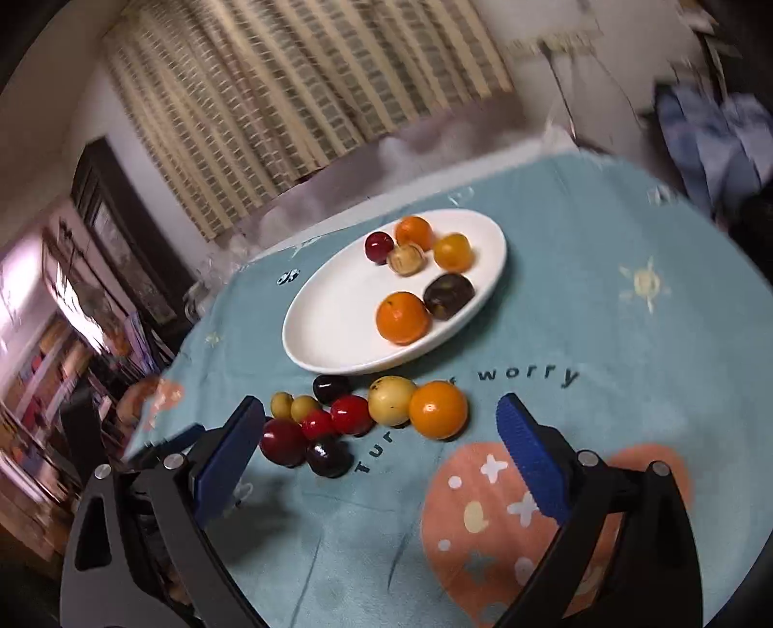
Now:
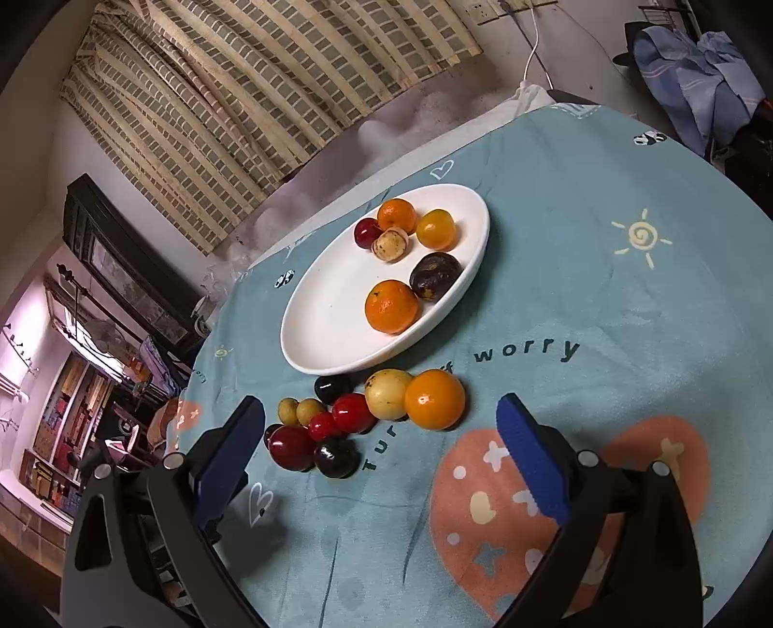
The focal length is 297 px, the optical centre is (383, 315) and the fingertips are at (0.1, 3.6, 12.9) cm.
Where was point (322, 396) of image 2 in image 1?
[320, 395]
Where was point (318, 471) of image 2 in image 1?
[307, 468]
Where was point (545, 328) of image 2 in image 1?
[548, 356]
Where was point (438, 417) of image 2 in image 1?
[440, 426]
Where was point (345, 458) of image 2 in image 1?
[338, 458]
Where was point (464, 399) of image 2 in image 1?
[466, 413]
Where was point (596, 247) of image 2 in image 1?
[602, 289]
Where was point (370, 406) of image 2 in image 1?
[371, 409]
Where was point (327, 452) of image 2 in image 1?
[321, 450]
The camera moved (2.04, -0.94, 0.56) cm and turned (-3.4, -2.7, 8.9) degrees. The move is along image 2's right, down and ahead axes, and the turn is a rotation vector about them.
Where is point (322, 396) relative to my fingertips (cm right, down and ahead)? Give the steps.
In image 1: (320, 395)
Lens distortion: small
Corrected for the turn = (320, 395) rotated by (3.4, 2.7, -8.9) degrees = (347, 383)
Shift in x = 347 - 322 = 25 px
Pixels from centre = 347 - 383 = -36 px
Depth = (focal length * move right - pixels from centre * move ahead) / shift = (297 * 2.04 - (-36) * 0.56) / 25 = (605.88 - (-20.16)) / 25 = 626.04 / 25 = 25.0 cm
Right of the camera: about -5.3 cm
Down from the camera: about 7.2 cm
Offset = (right, down, depth) - fingertips = (-5.3, 7.2, 25.0) - (0.1, 3.6, 12.9) = (-5.4, 3.6, 12.1) cm
Is that point where the fingertips would close? no
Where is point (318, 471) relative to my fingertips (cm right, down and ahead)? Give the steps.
In image 1: (307, 468)
Lens distortion: noticeable, but triangulation still works here
Corrected for the turn = (307, 468) rotated by (3.4, 2.7, -8.9) degrees = (346, 454)
Shift in x = 346 - 318 = 28 px
Pixels from centre = 346 - 383 = -37 px
Depth = (focal length * move right - pixels from centre * move ahead) / shift = (297 * 2.04 - (-37) * 0.56) / 28 = (605.88 - (-20.72)) / 28 = 626.6 / 28 = 22.4 cm
Right of the camera: about -5.6 cm
Down from the camera: about 13.3 cm
Offset = (right, down, depth) - fingertips = (-5.6, 13.3, 22.4) - (0.1, 3.6, 12.9) = (-5.7, 9.7, 9.5) cm
Is that point where the fingertips would close? no
